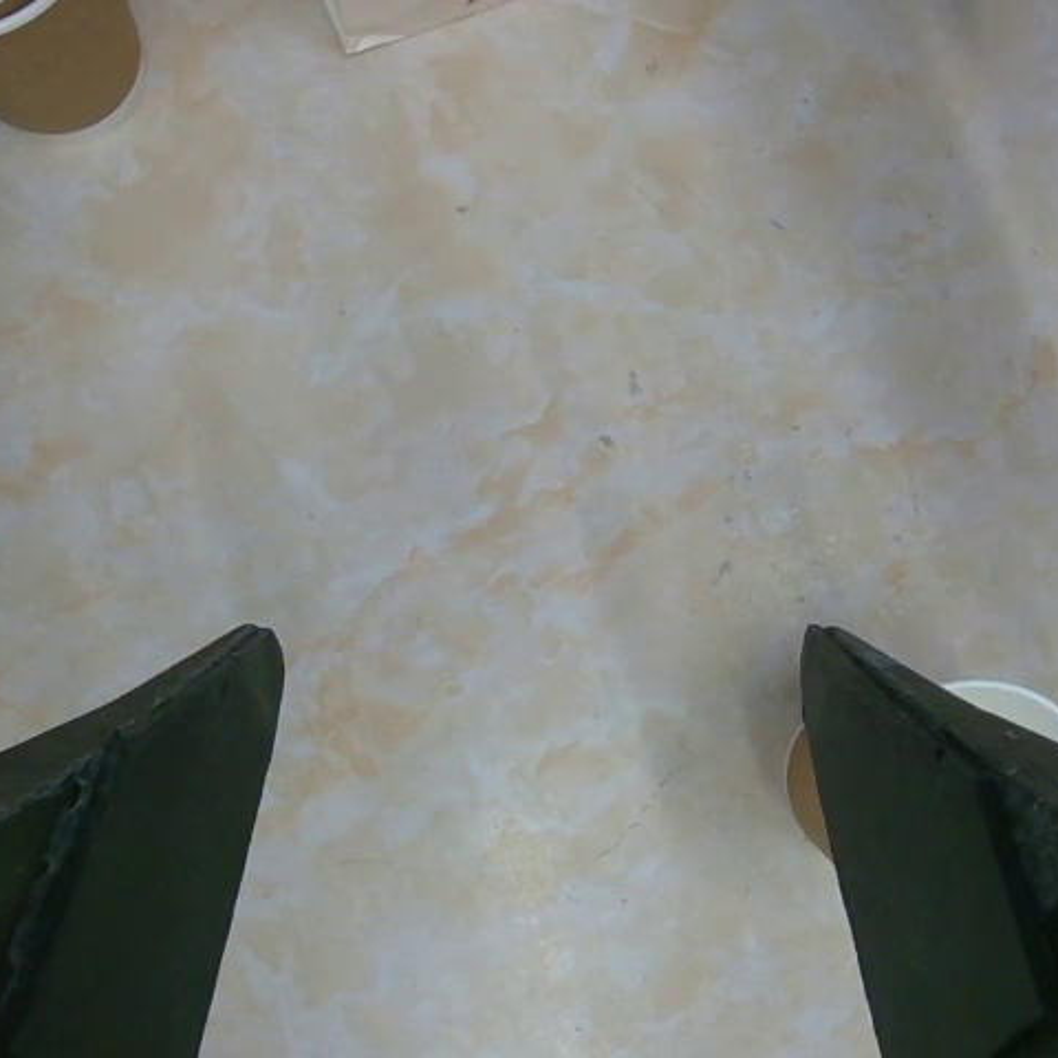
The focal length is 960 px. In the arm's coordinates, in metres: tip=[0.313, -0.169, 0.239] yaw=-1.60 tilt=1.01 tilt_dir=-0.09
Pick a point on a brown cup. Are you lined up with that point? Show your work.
Brown cup: at (45, 76)
Spot straight below the gripper: (486, 657)
Gap right in the picture ≈ -0.151 m
Gap up in the picture ≈ 0.192 m
Picture right, in the arm's axes = (cos(yaw), sin(yaw)) = (cos(-1.60), sin(-1.60)) = (-0.029, -1.000)
Picture up, in the arm's axes = (-sin(yaw), cos(yaw)) = (1.000, -0.029)
Move = gap right × picture right + gap up × picture up = -0.151 × (-0.029, -1.000) + 0.192 × (1.000, -0.029) = (0.196, 0.145) m
New position = tip + move = (0.313, -0.169) + (0.196, 0.145) = (0.509, -0.024) m
Length of the move = √(0.196² + 0.145²) = 0.244 m
Lined up (within 0.02 m)? 0.244 ≥ 0.02, so no
